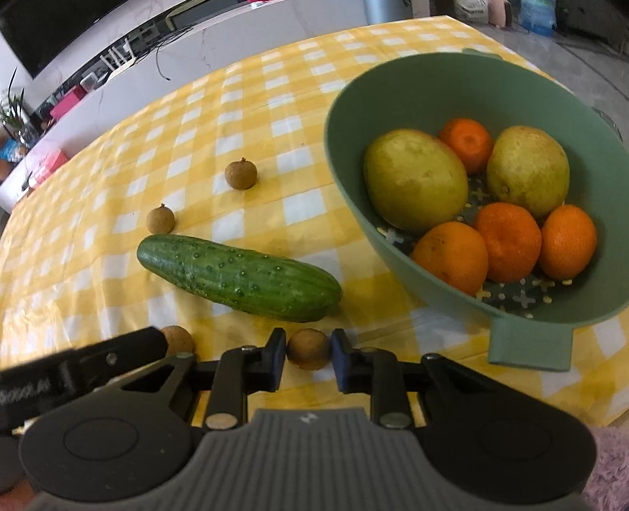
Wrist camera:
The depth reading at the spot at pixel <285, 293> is 147mm.
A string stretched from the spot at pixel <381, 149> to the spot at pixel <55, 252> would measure 408mm.
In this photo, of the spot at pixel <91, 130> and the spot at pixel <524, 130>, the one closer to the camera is the spot at pixel <524, 130>.
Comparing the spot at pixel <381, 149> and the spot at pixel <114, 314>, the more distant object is the spot at pixel <114, 314>.
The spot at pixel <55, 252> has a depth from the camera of 283mm.
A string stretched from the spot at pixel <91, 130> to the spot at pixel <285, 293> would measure 1989mm.
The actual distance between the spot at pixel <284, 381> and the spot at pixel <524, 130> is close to 209mm.
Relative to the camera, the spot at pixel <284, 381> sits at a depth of 155mm.
